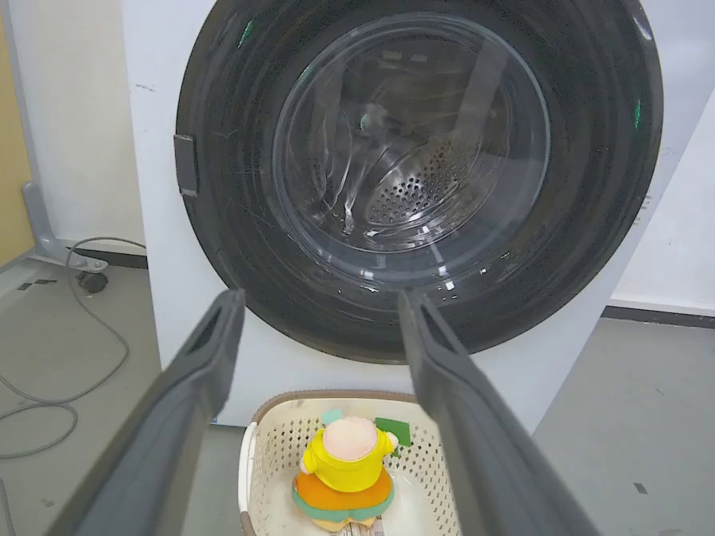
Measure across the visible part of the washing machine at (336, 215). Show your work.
Actual size: about 60.0 cm
Endpoints: (143, 215), (650, 215)
Size in the image = 650 - 143 = 507 px
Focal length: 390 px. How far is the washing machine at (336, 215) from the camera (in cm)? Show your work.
Depth = focal length * actual size / size in the image = 390 * 60.0 / 507 = 46.2 cm
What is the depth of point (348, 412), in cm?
58.4
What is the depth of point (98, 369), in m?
0.782
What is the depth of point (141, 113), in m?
0.411
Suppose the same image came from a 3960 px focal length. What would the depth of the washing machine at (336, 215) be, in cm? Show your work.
Depth = focal length * actual size / size in the image = 3960 * 60.0 / 507 = 468.6 cm
